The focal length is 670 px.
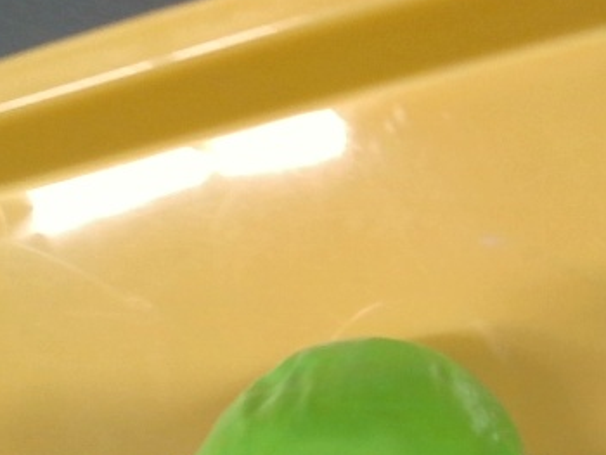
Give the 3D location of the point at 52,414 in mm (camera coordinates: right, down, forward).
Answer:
(-74, 56, 209)

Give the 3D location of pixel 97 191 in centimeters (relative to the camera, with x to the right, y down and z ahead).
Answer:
(-5.9, -1.0, 20.4)

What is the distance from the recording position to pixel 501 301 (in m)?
0.17

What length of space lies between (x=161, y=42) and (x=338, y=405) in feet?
0.31

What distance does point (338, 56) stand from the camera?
0.547 ft

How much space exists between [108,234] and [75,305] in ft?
0.08

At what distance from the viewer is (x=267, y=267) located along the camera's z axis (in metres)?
0.19

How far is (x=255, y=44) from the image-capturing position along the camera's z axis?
16.0 centimetres

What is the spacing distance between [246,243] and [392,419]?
8.4cm

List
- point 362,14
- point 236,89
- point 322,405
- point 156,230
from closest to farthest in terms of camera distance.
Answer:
point 322,405 < point 362,14 < point 236,89 < point 156,230

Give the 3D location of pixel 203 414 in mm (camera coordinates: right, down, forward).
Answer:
(-28, 54, 196)

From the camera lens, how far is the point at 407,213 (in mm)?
178

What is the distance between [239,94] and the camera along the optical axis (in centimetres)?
17.9

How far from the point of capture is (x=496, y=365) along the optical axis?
0.17 meters

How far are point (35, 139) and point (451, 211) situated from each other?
0.367ft

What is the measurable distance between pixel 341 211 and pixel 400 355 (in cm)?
5.6

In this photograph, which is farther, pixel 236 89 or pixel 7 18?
pixel 7 18

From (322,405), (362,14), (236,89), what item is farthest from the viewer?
(236,89)

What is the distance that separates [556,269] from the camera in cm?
16.6

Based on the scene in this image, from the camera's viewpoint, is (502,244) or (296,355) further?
(502,244)

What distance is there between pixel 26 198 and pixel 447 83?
0.420ft

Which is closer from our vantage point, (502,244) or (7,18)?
(502,244)

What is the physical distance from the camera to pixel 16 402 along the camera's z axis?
21.3 centimetres
